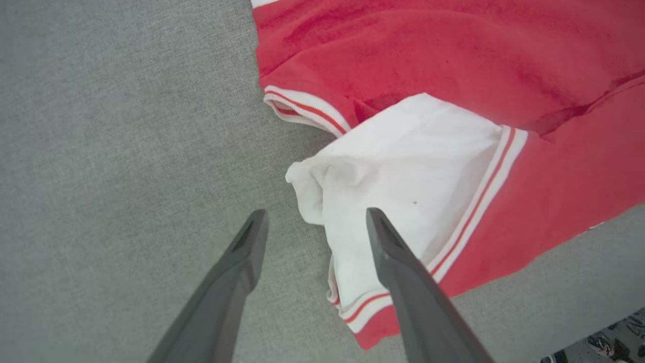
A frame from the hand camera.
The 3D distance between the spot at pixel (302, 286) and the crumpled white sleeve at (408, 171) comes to 11.3 centimetres.
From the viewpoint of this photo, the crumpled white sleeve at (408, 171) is 17.1 centimetres away.
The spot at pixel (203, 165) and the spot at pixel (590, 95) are 29.6 centimetres apart.
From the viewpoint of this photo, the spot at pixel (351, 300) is 17.6 centimetres away.
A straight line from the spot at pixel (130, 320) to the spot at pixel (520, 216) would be 30.1 centimetres long.
